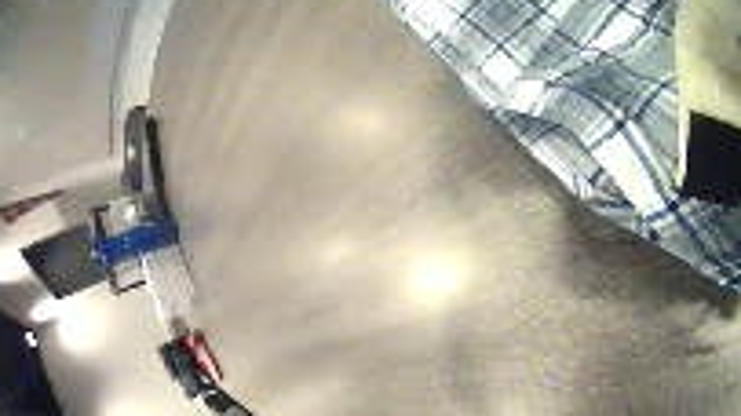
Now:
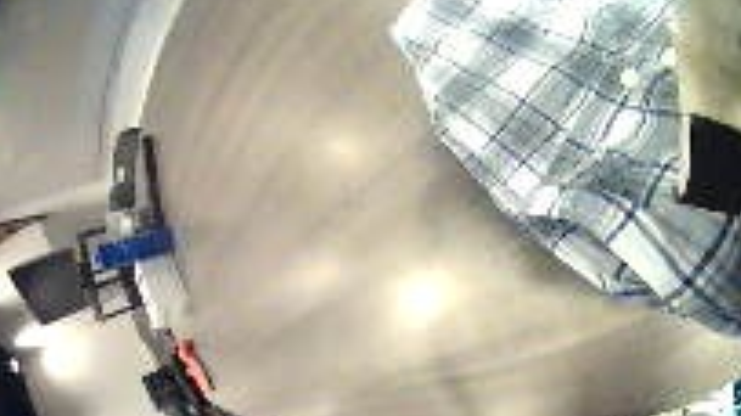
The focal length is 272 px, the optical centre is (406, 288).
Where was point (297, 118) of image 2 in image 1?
[299, 108]
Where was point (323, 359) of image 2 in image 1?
[330, 387]
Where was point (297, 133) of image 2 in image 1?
[299, 127]
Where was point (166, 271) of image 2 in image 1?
[171, 261]
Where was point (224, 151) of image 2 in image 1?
[221, 141]
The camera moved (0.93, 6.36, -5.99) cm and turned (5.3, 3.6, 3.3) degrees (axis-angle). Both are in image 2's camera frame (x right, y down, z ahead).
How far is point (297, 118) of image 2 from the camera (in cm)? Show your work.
In image 1: (299, 108)
Lens distortion: too large to triangulate
Estimated depth ≈ 27.5 cm
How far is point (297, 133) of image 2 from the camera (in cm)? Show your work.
In image 1: (299, 127)
Lens distortion: too large to triangulate
Estimated depth ≈ 28.2 cm
